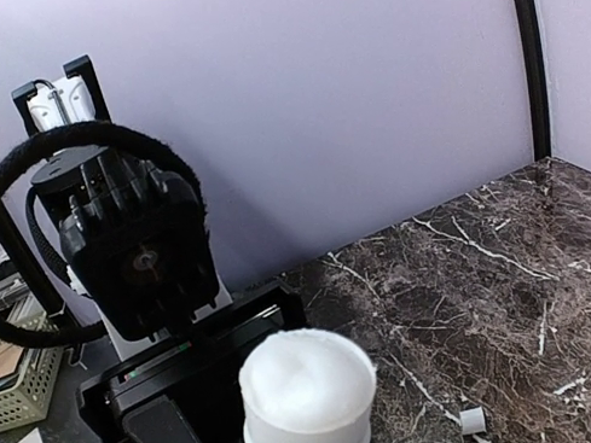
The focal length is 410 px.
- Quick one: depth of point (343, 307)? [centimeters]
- About 56.1 centimeters.
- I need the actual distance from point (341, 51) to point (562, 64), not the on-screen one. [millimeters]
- Looks like 439 millimeters.
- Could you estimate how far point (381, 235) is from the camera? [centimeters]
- It's about 68.8 centimeters away.
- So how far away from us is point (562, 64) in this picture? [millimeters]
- That's 643 millimeters.
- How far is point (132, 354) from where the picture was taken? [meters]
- Point (132, 354) sits about 0.150 meters away.
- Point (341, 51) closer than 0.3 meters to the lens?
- nope
